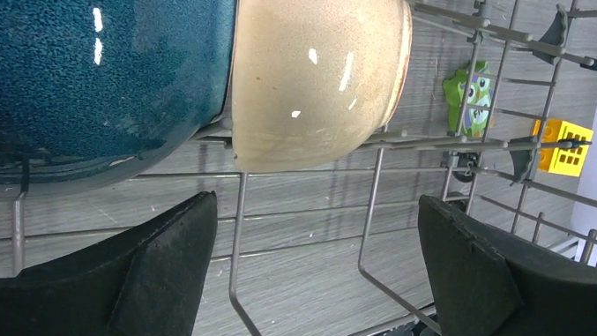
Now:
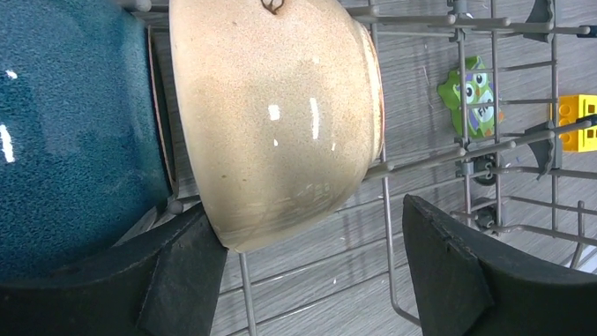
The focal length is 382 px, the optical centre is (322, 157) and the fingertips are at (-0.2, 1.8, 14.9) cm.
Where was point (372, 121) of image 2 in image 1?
[391, 90]
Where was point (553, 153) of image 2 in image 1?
[530, 164]
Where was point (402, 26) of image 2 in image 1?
[429, 15]
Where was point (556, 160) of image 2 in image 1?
[531, 171]
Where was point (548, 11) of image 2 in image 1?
[560, 36]
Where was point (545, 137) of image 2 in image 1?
[529, 146]
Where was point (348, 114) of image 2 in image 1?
[374, 76]
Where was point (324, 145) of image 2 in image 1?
[346, 99]
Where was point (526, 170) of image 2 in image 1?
[501, 175]
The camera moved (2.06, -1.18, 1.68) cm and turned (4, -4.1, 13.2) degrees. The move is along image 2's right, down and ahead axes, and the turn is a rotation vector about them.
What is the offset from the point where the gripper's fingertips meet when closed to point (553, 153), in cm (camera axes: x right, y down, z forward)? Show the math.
In image 1: (530, 164)
Lens distortion: small, but the shift is too small to rely on once the turn is undone
Depth by eye ≈ 30.5 cm
Right of the camera ≈ 18.6 cm
Down from the camera ≈ -0.4 cm
Offset = (right, down, depth) - fingertips = (18.6, -0.4, 30.5) - (-0.2, 1.8, 14.9) = (18.8, -2.2, 15.6) cm
Is that point where the fingertips would close? no
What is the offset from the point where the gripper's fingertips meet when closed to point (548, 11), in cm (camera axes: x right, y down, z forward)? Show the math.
In image 1: (560, 36)
Lens distortion: small
Without the rotation = (560, 36) rotated by (-4, 4.1, -13.2) degrees = (561, 5)
Disparity in x = 561 - 548 = 13 px
Pixels from centre = 561 - 322 = 239 px
Depth = (focal length × move right - pixels from centre × move ahead) / disparity = (382 × 2.06 - 239 × 1.68) / 13 = (786.92 - 401.52) / 13 = 385.4 / 13 = 29.6 cm
Right of the camera ≈ 17.7 cm
Down from the camera ≈ -11.4 cm
Offset = (right, down, depth) - fingertips = (17.7, -11.4, 29.6) - (-0.2, 1.8, 14.9) = (17.9, -13.2, 14.7) cm
Is that point where the fingertips would close? no
